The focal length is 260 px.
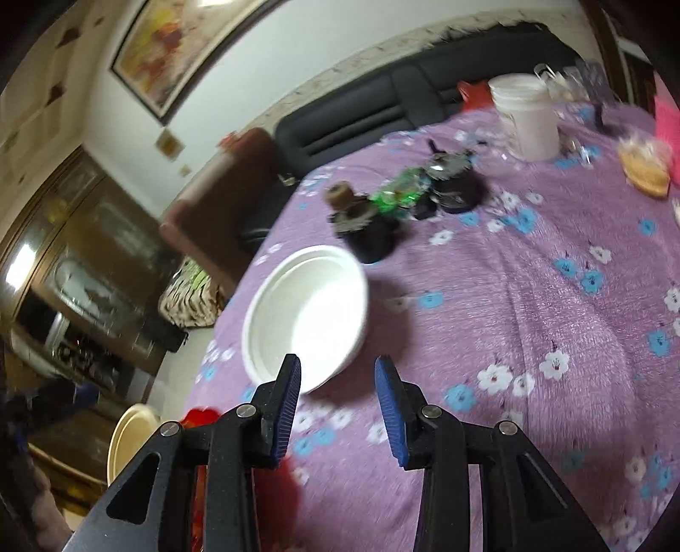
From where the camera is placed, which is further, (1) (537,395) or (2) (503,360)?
(2) (503,360)

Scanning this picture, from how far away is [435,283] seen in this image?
0.779 feet

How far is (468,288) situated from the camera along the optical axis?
0.698 ft

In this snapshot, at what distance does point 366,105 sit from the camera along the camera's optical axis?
1049mm

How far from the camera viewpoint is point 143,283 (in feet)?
8.116

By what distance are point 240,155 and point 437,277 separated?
1.527m

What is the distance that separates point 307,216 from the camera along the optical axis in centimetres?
46.6

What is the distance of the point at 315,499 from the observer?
17.3 cm

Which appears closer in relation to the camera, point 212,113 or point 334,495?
point 334,495

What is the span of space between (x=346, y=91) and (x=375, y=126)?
254 millimetres

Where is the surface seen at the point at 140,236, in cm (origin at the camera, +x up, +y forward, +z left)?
(69.1, 246.0, 235.3)

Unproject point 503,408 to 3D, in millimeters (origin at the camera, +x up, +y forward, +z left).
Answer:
(-82, 144, -119)

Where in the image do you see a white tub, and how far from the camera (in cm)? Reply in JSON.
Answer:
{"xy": [527, 119], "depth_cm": 19.1}

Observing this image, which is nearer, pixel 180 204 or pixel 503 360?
pixel 503 360

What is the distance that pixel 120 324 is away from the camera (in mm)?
2179

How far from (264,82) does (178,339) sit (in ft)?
8.210

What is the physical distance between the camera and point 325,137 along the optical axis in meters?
1.252

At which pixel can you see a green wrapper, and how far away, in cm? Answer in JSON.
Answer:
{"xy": [404, 195], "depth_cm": 30.4}

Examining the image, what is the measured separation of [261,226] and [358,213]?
1.106m
